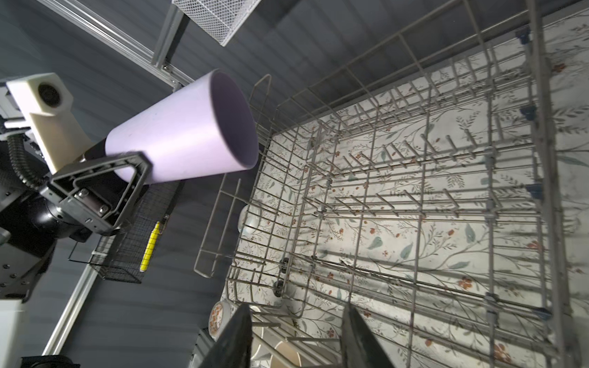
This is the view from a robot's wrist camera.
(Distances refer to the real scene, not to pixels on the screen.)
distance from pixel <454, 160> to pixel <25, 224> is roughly 0.596m
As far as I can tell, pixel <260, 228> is 0.794m from the camera.
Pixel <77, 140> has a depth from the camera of 0.250m.
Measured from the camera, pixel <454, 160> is 0.392m away.
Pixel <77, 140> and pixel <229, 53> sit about 0.524m from each other.
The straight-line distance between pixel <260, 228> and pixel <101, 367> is 0.561m.
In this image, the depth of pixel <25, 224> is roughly 0.270m.
